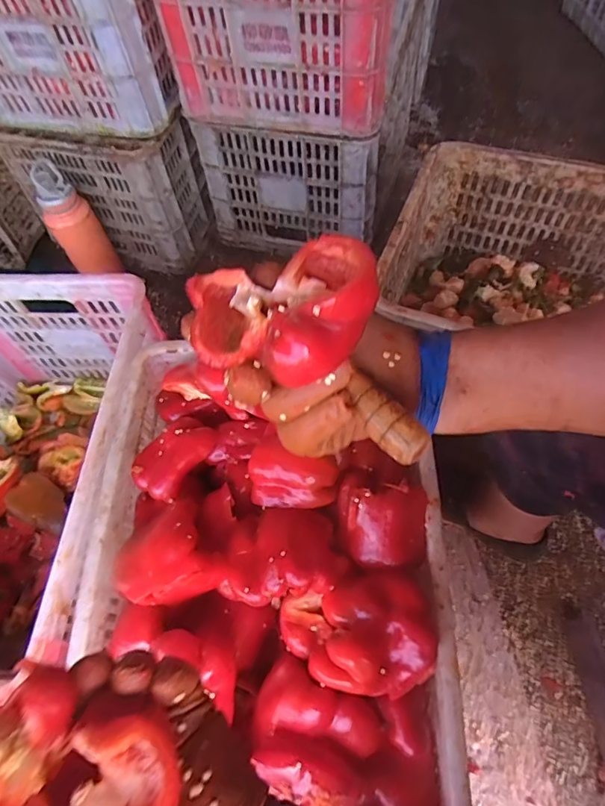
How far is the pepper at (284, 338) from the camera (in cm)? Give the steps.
Endpoints: (187, 294), (378, 294)
True size ~ 10.7 cm
Size in the image = 378 - 187 = 191 px
Focal length ~ 490 px
Distance = focal length * true size / size in the image = 490 * 10.7 / 191 = 27.5 cm
